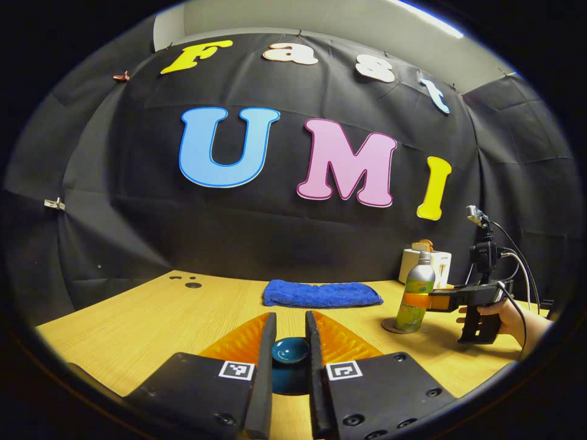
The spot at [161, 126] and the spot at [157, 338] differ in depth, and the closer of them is the spot at [157, 338].
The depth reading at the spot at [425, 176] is 25.7 inches.
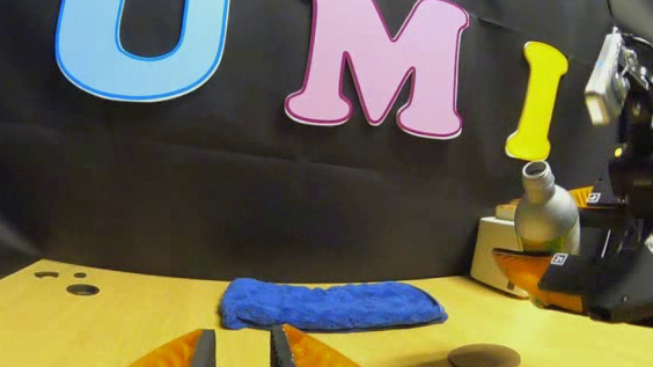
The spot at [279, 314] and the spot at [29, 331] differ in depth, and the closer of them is the spot at [29, 331].
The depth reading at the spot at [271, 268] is 25.3 inches.
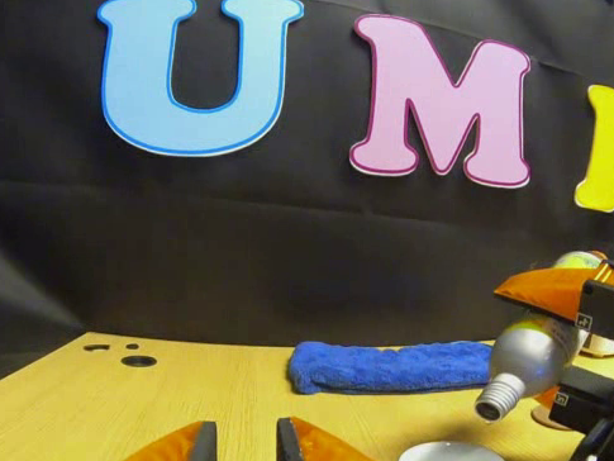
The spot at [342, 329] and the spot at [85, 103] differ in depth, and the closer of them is the spot at [85, 103].
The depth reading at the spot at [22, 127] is 19.7 inches.
